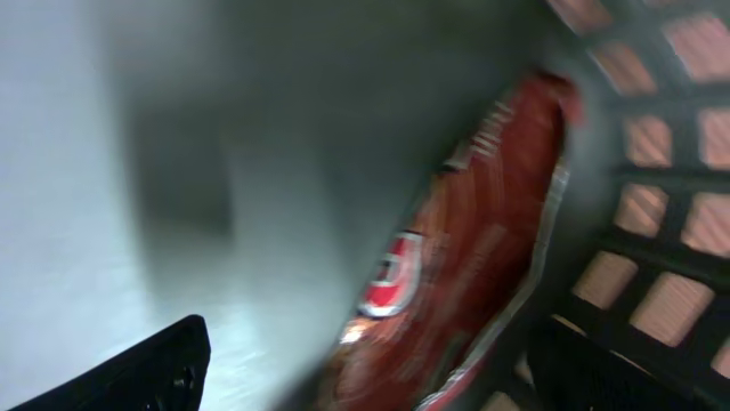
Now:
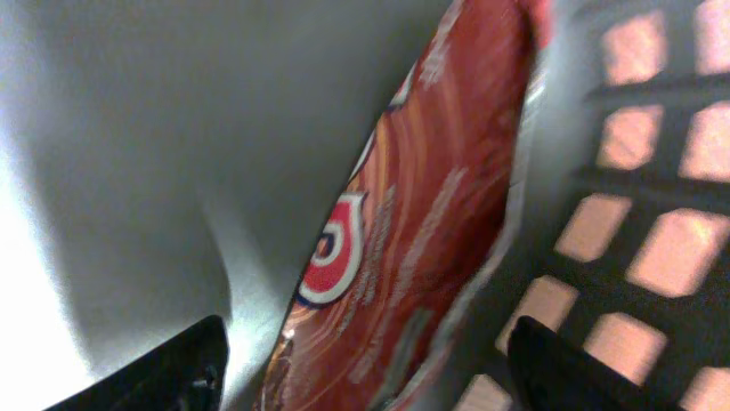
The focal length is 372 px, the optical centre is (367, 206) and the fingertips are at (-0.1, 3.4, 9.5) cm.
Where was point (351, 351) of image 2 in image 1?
[400, 357]
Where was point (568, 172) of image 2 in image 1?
[588, 230]
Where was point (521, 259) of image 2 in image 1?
[543, 298]
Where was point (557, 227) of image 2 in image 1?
[575, 273]
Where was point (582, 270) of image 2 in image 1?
[593, 311]
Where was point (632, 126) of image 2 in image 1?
[645, 200]
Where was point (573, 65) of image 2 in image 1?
[601, 143]
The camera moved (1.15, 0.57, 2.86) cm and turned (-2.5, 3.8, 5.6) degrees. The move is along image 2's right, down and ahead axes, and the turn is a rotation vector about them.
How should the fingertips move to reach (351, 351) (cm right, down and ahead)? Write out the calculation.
Same point in image 1: (400, 357)
Lens distortion: small
Without the rotation = (400, 357) rotated by (2.5, -3.8, -5.6) degrees = (388, 335)
Disparity in x = 388 − 351 = 37 px
Pixels from centre = 388 − 367 = 21 px
Depth = (focal length × move right − pixels from centre × move ahead) ÷ disparity = (372 × 1.15 − 21 × 2.86) ÷ 37 = (427.8 − 60.06) ÷ 37 = 367.74 ÷ 37 = 9.9 cm
Right of the camera = (x − centre x) × depth ÷ focal length = (351 − 367) × 9.9 ÷ 372 = -0.4 cm
Down from the camera = (y − centre y) × depth ÷ focal length = (351 − 206) × 9.9 ÷ 372 = 3.9 cm
From the fingertips = (right, down, depth) − fingertips = (-0.4, 3.9, 9.9) − (-0.1, 3.4, 9.5) = (-0.3, 0.5, 0.4) cm
Between the fingers? yes
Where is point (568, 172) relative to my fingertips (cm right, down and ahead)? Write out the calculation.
Same point in image 1: (588, 230)
Lens distortion: small
Without the rotation = (588, 230) rotated by (2.5, -3.8, -5.6) degrees = (556, 193)
Disparity in y = 193 − 172 = 21 px
Pixels from centre = 193 − 206 = -13 px
Depth = (focal length × move down − pixels from centre × move ahead) ÷ disparity = (372 × 0.57 − (-13) × 2.86) ÷ 21 = (212.04 − (-37.18)) ÷ 21 = 249.22 ÷ 21 = 11.9 cm
Right of the camera = (x − centre x) × depth ÷ focal length = (568 − 367) × 11.9 ÷ 372 = 6.4 cm
Down from the camera = (y − centre y) × depth ÷ focal length = (172 − 206) × 11.9 ÷ 372 = -1.1 cm
From the fingertips = (right, down, depth) − fingertips = (6.4, -1.1, 11.9) − (-0.1, 3.4, 9.5) = (6.5, -4.5, 2.4) cm
Between the fingers? no
